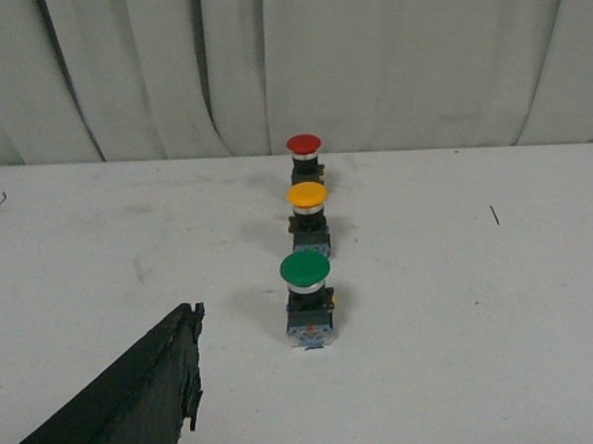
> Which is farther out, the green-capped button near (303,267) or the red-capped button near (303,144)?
The red-capped button is further away.
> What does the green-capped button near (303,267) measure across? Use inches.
Approximately 1.5 inches.
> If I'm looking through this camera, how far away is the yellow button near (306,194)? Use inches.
The camera is 19.2 inches from the yellow button near (306,194).
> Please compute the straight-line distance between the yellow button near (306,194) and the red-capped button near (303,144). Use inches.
I get 4.3 inches.
